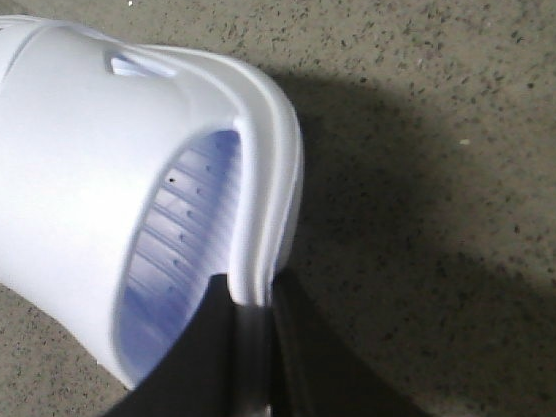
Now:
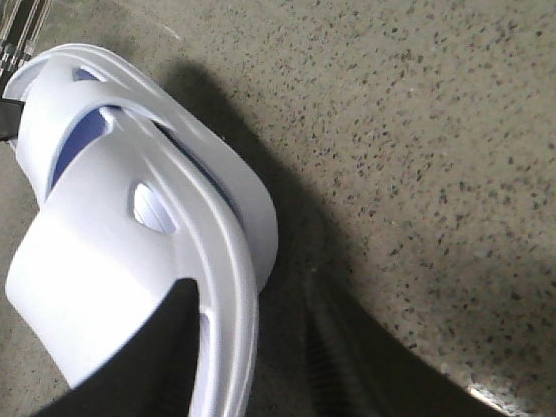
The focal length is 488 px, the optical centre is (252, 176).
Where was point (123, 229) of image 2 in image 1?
moved
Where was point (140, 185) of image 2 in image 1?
moved
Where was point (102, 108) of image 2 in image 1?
moved
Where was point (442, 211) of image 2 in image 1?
[439, 288]
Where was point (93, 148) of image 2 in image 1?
moved
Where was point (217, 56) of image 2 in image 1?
hidden
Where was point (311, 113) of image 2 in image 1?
hidden
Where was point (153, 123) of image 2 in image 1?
moved
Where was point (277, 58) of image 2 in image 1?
hidden
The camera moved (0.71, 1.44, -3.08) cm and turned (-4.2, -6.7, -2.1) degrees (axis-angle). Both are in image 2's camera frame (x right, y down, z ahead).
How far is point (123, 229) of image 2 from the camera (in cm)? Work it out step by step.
In image 1: it moved, so can't triangulate
Depth by eye ≈ 20.6 cm
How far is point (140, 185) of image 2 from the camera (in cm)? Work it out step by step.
In image 1: it moved, so can't triangulate
Depth by eye ≈ 21.3 cm
